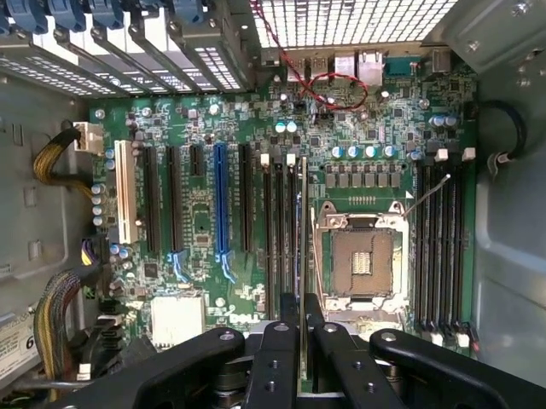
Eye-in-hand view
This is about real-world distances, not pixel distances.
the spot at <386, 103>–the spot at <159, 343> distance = 28.0 cm
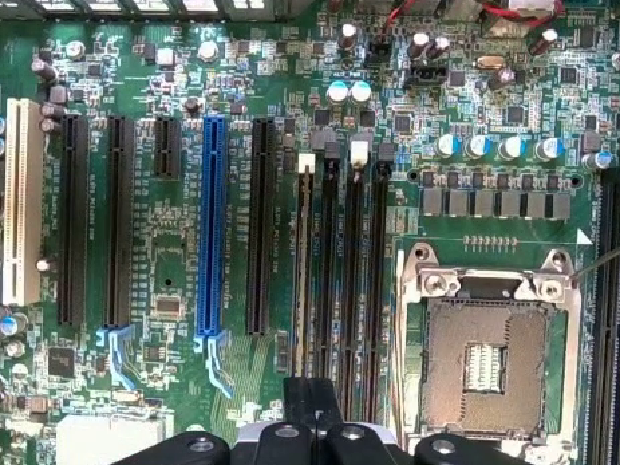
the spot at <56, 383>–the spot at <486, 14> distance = 23.9 cm
